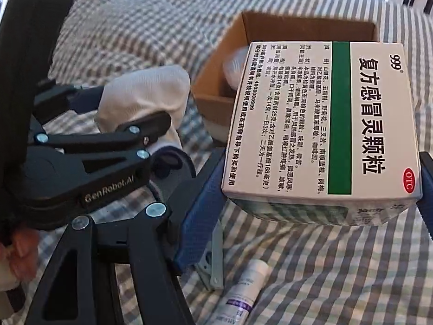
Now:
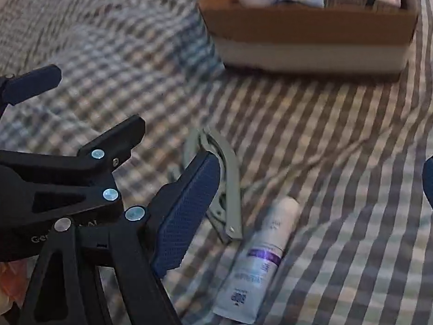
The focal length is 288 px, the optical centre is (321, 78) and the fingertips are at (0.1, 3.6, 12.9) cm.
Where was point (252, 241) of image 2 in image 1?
[230, 292]
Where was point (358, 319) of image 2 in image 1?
out of view
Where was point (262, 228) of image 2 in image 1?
[239, 283]
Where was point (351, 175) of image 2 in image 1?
[313, 247]
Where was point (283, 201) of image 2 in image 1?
[256, 263]
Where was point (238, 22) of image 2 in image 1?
[225, 109]
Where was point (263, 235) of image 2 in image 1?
[239, 289]
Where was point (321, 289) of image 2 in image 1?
out of view
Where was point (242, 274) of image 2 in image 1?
[222, 317]
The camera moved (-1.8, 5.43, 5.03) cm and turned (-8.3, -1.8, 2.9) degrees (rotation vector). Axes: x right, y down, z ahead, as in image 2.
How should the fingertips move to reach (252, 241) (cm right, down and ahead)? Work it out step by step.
In image 1: (230, 292)
Lens distortion: too large to triangulate
Depth ≈ 18.8 cm
Right of the camera ≈ -5.2 cm
Down from the camera ≈ 12.4 cm
Offset = (right, down, depth) - fingertips = (-5.2, 12.4, 18.8) - (0.1, 3.6, 12.9) = (-5.3, 8.8, 5.9) cm
Is that point where the fingertips would close? no
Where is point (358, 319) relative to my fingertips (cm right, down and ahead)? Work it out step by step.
In image 1: out of view, so can't triangulate
Depth ≈ 12.5 cm
Right of the camera ≈ 2.2 cm
Down from the camera ≈ 14.4 cm
Offset = (right, down, depth) - fingertips = (2.2, 14.4, 12.5) - (0.1, 3.6, 12.9) = (2.1, 10.8, -0.4) cm
Is that point where the fingertips would close? no
